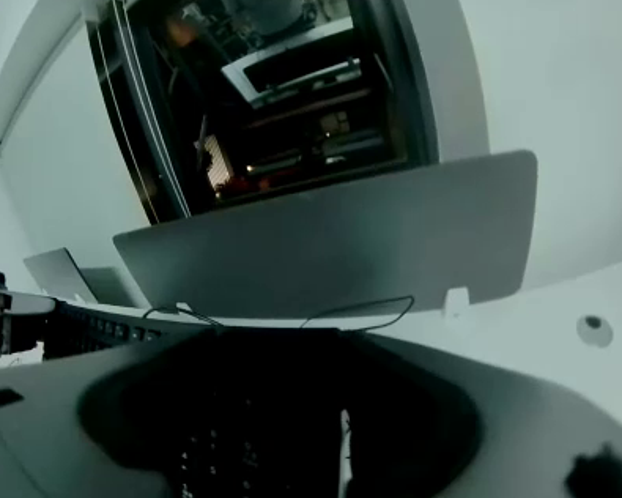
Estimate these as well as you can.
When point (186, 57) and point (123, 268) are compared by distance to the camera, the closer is point (186, 57).
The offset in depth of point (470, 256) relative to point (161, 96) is -21.4 cm.
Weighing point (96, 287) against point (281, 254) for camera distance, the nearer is point (281, 254).
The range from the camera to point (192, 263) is 43.6 cm.
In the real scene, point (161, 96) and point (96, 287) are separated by 99.9 cm, point to point.
